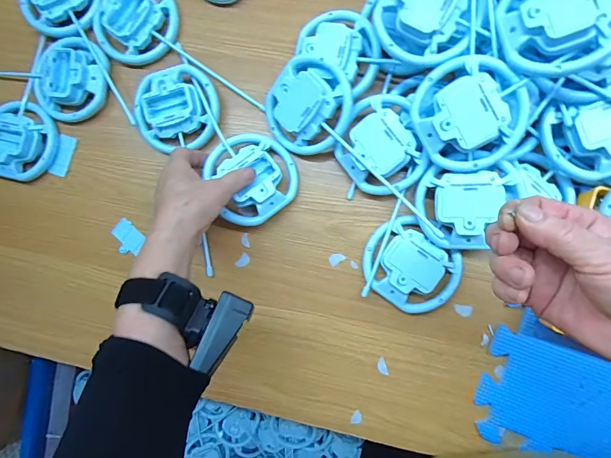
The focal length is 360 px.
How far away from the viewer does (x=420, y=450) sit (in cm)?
39.2

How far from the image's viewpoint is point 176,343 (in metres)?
0.292

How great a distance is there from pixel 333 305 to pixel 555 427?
0.864 feet

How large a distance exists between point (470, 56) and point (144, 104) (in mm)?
360

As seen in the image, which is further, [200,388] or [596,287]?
[200,388]

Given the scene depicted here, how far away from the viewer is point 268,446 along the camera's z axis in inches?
34.33

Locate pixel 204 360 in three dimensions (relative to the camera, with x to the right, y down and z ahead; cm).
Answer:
(-8.3, 10.8, 29.9)

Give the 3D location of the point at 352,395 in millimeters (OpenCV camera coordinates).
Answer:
(54, 190, 408)

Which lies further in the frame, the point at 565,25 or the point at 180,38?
the point at 180,38

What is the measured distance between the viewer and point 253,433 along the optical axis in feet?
2.844

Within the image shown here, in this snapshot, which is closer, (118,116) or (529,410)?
(529,410)

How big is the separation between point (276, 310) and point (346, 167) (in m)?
0.187

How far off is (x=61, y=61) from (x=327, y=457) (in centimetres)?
90.9

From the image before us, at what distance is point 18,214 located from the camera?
0.508m

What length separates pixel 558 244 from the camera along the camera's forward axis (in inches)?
8.14

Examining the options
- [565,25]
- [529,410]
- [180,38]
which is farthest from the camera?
[180,38]

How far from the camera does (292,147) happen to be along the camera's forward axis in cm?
41.9

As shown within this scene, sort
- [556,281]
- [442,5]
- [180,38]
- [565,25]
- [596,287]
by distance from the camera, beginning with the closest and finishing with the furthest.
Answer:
1. [596,287]
2. [556,281]
3. [565,25]
4. [442,5]
5. [180,38]

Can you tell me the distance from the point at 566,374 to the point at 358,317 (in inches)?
8.85

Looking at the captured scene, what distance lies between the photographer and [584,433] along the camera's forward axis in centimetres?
35.9

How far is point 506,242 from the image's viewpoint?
0.224m

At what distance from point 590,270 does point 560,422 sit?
27.1 cm

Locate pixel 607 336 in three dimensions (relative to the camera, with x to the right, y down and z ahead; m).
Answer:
(0.177, 0.063, 0.203)
